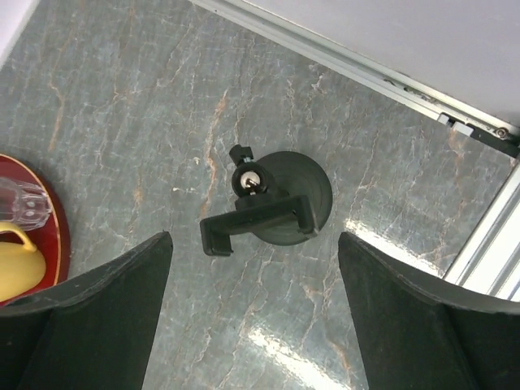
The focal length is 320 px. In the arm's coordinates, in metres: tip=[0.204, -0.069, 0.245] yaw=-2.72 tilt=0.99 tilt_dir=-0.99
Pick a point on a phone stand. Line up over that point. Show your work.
Phone stand: at (273, 207)
Where the gripper would land: (303, 234)
Offset right in the image: about 0.000 m
Offset up in the image: about 0.019 m
Image right, in the arm's axes = (cos(yaw), sin(yaw)) = (cos(-2.72), sin(-2.72)) = (-0.912, -0.409)
Image up, in the arm's axes = (-sin(yaw), cos(yaw)) = (0.409, -0.912)
Move = offset right * image right + offset up * image up = 0.000 * (-0.912, -0.409) + 0.019 * (0.409, -0.912) = (0.008, -0.017) m
Target = tip + move = (0.204, -0.069) + (0.008, -0.017) = (0.212, -0.086) m
Distance to move = sqrt(0.008^2 + (-0.017)^2) = 0.019 m
Lined up already (within 0.02 m)? 0.019 < 0.02, so yes
